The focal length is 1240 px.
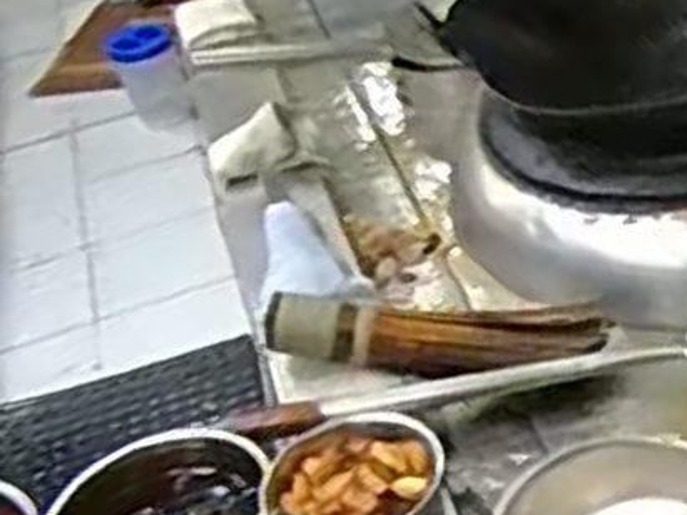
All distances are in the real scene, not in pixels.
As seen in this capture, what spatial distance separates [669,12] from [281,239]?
19.75 inches

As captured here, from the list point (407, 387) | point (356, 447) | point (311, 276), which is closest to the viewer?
point (356, 447)

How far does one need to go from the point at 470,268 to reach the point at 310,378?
22.5 centimetres

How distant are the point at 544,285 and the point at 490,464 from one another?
7.74 inches

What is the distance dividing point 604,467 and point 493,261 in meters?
0.385

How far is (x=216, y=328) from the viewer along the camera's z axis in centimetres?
283.4

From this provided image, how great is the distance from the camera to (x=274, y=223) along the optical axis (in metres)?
1.199

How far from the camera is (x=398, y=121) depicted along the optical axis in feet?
5.167

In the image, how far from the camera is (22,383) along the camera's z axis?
2.888m

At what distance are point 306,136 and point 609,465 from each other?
0.654m

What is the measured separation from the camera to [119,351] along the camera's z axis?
111.49 inches

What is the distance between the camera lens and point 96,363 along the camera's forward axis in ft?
9.121

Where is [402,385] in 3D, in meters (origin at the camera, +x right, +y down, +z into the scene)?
(0.048, 0.103, 1.010)

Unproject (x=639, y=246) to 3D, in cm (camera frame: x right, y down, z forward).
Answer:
(26.6, -1.1, 109.9)

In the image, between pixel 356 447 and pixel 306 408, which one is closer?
pixel 356 447

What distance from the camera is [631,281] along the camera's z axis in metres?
1.132

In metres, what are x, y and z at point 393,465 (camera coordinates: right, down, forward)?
(0.036, 0.145, 0.873)

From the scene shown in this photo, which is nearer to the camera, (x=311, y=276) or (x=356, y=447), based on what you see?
(x=356, y=447)

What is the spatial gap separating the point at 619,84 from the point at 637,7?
8.7 cm

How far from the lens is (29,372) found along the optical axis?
2.883 metres

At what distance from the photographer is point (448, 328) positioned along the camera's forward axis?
1.054 meters

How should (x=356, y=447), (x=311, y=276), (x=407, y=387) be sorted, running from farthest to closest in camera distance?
(x=311, y=276) → (x=407, y=387) → (x=356, y=447)
